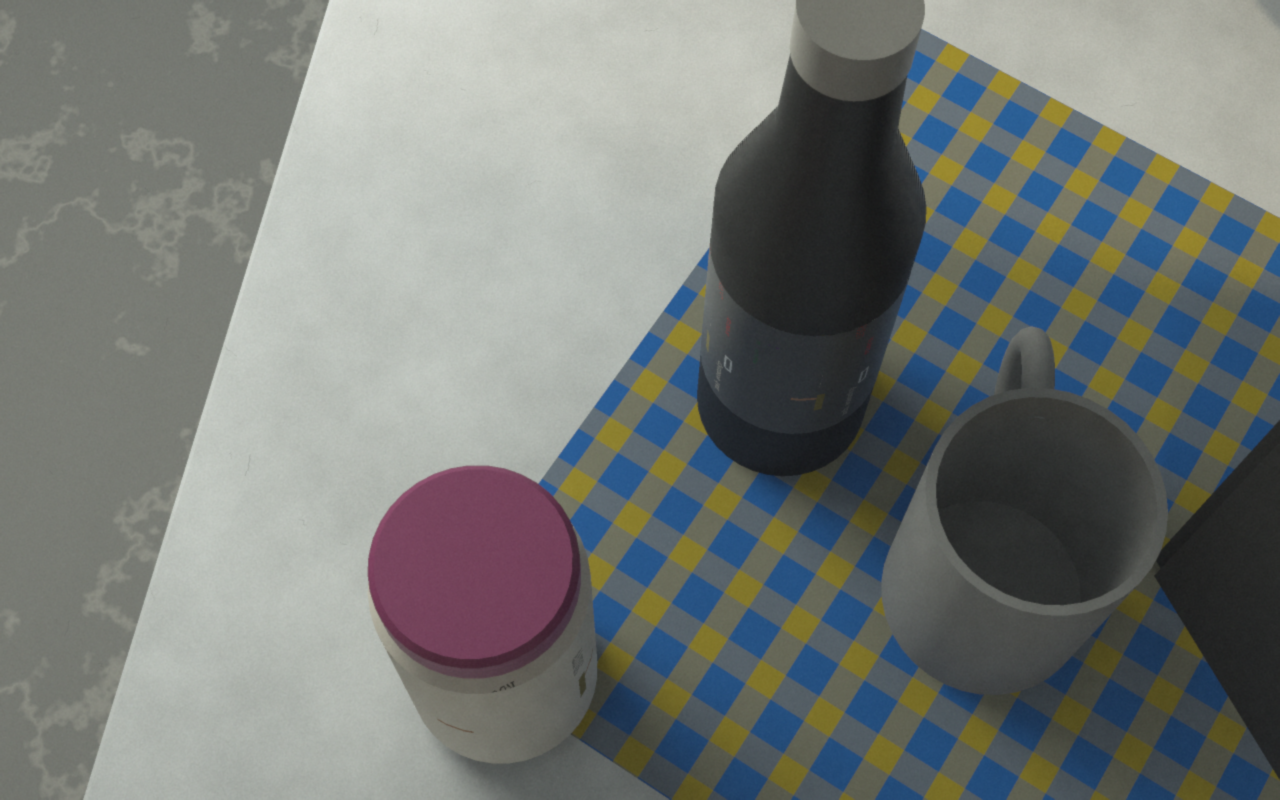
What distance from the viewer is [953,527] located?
23.09 inches

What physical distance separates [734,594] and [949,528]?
0.253 ft

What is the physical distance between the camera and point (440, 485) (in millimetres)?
466

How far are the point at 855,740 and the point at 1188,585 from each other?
0.395 feet

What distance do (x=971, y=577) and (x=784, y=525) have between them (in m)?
0.115

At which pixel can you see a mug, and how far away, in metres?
(1023,530), 0.586 metres

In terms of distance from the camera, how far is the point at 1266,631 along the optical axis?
1.718ft

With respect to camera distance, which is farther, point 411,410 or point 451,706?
point 411,410

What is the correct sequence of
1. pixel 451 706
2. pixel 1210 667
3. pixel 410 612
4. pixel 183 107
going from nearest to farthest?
pixel 410 612 → pixel 451 706 → pixel 1210 667 → pixel 183 107

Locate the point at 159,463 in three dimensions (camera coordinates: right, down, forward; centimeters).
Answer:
(-39.1, 5.2, 139.3)

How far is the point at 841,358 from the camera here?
20.07 inches

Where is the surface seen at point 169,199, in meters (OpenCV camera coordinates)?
(-0.409, -0.174, 1.489)

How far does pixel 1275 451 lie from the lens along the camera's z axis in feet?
1.558

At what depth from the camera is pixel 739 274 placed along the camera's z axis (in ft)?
1.574

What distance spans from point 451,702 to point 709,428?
0.526ft

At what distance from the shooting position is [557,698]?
0.503 metres

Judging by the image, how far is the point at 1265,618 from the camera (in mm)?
521

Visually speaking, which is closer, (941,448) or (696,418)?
(941,448)
